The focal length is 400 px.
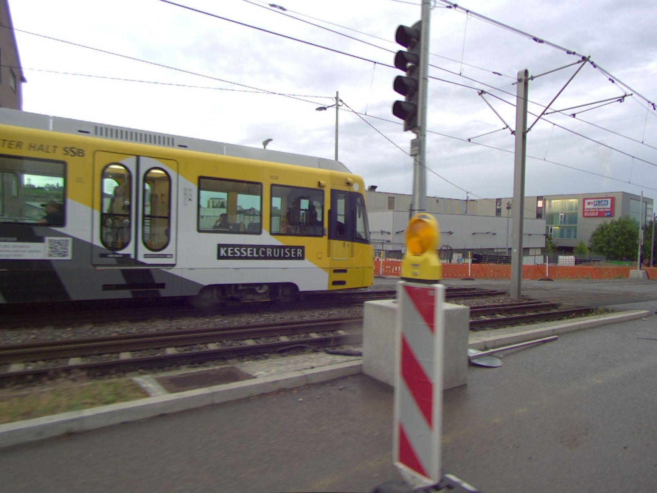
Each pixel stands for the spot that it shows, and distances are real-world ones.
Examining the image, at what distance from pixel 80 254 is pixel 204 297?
2.62m

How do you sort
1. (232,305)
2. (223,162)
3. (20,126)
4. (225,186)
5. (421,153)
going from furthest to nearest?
1. (225,186)
2. (232,305)
3. (223,162)
4. (20,126)
5. (421,153)

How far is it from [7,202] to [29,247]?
2.66ft

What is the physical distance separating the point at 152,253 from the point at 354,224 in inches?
206

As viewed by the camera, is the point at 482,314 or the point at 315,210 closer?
the point at 482,314

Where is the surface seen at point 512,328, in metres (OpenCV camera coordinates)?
(3.11, 1.34, 6.88)

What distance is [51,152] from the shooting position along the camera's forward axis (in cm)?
724

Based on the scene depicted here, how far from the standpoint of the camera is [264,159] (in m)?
9.40

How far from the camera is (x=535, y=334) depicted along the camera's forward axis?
265 inches

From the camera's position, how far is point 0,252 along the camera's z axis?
22.6 ft

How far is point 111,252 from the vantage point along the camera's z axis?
25.5 ft

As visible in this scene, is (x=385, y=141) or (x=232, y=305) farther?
(x=232, y=305)

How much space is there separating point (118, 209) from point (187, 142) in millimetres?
2079

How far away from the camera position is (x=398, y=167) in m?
4.59

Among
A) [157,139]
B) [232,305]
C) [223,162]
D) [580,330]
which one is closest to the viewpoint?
[580,330]

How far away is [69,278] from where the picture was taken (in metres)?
7.43

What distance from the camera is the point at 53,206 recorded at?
7279 millimetres

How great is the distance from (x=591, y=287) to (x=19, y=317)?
1900cm

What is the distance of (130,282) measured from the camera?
26.3ft

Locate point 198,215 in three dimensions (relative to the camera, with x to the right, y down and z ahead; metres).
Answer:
(-2.81, -0.64, 8.71)

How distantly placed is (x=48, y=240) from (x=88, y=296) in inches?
98.9

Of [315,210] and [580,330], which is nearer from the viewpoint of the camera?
[580,330]

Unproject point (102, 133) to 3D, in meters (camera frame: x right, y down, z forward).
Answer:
(-4.34, -2.08, 7.70)
